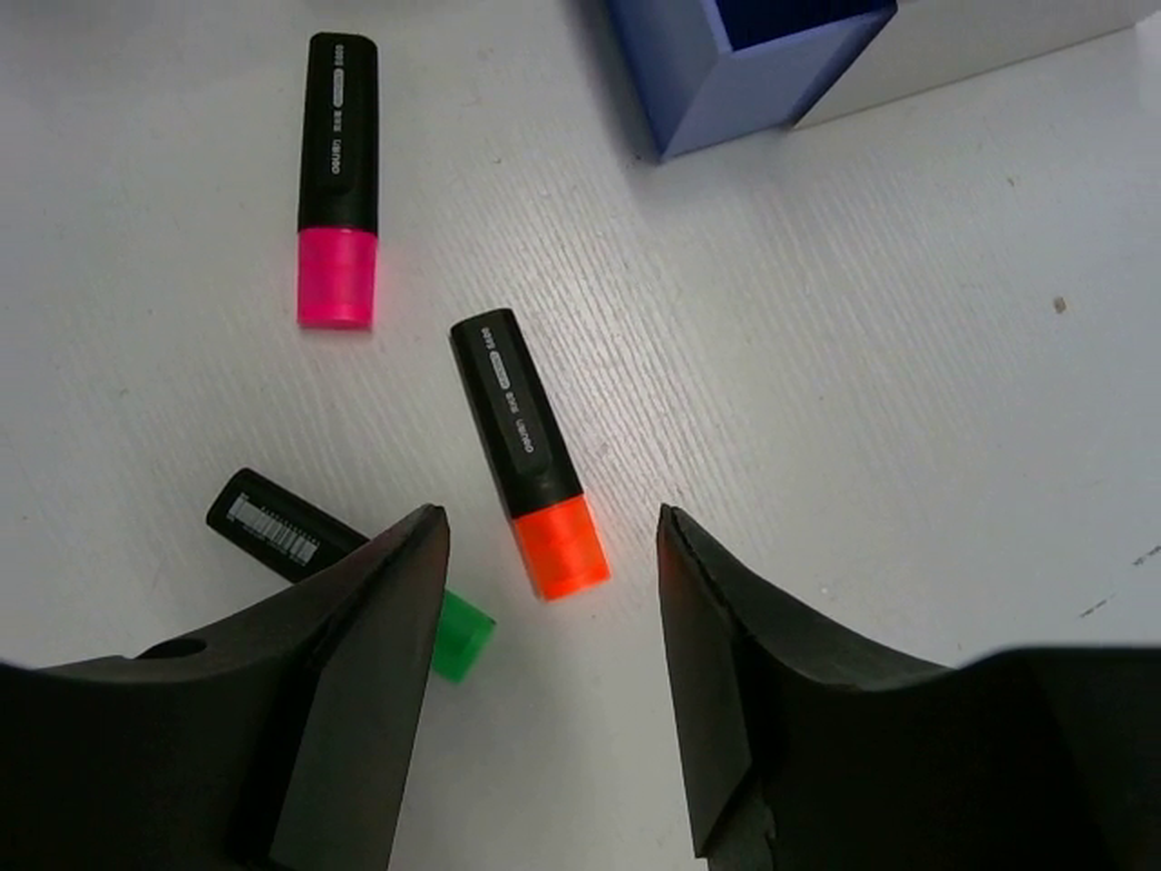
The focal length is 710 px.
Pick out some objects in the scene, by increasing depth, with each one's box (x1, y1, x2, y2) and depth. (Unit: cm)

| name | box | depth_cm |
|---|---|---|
| blue box | [608, 0, 896, 160] | 20.9 |
| white box | [798, 0, 1161, 127] | 24.0 |
| green black highlighter | [207, 468, 495, 682] | 24.2 |
| pink black highlighter | [298, 33, 379, 330] | 24.7 |
| orange black highlighter | [452, 308, 610, 601] | 25.1 |

